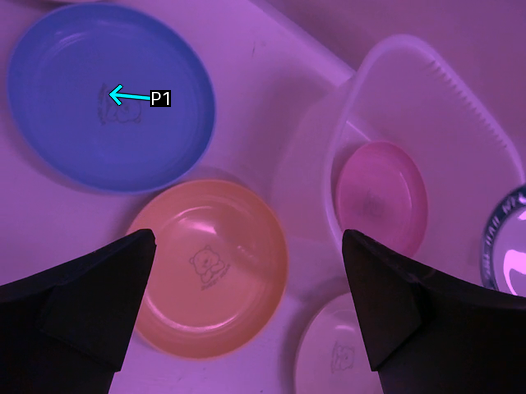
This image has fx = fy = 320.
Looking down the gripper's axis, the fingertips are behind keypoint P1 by 8.7 inches.
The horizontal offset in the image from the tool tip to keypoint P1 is 6.2 inches to the left.
